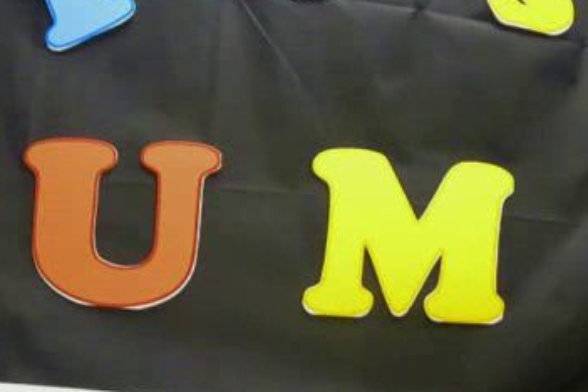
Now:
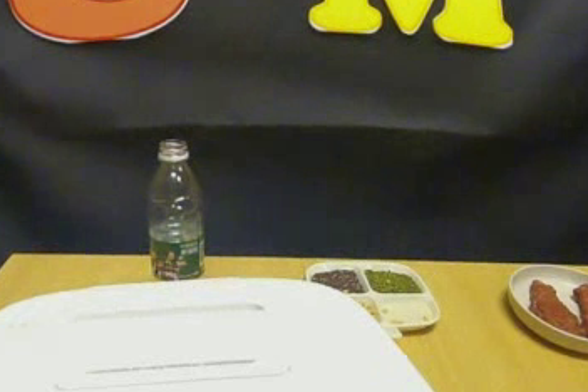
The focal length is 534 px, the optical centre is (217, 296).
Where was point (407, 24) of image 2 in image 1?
[398, 305]
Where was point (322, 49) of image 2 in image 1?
[313, 329]
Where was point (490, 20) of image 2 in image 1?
[482, 295]
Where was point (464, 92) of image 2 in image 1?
[448, 369]
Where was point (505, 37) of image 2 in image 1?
[495, 312]
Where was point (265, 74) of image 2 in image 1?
[256, 354]
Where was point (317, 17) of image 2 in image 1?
[310, 300]
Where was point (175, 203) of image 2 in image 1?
out of view
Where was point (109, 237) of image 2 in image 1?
out of view
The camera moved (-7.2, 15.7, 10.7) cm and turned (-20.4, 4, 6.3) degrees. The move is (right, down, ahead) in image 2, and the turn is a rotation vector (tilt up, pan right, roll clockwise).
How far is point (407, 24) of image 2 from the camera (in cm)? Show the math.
Match in image 1: (398, 305)
Lens distortion: too large to triangulate
Estimated depth ≈ 64.9 cm
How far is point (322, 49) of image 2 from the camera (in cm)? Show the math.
Match in image 1: (313, 329)
Lens distortion: too large to triangulate
Estimated depth ≈ 67.1 cm
